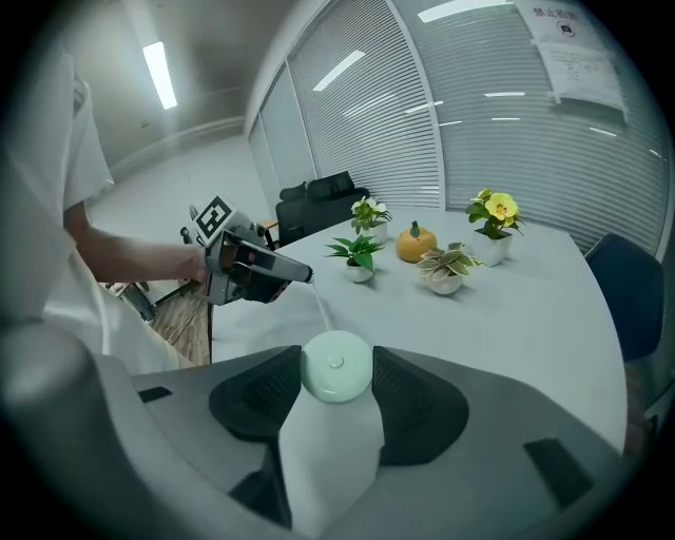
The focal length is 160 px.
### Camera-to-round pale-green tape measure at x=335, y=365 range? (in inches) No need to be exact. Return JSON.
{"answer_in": 4}

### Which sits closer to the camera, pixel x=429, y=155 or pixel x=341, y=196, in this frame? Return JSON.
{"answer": "pixel x=429, y=155"}

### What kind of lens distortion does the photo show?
Fisheye, with dark corners

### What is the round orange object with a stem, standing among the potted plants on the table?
It looks like a small pumpkin.

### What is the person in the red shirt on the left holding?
The person's shirt is white, not red, and they are holding a gripper device with a black-and-white square marker on it.

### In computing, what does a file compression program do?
It encodes files so that they take up less storage space.

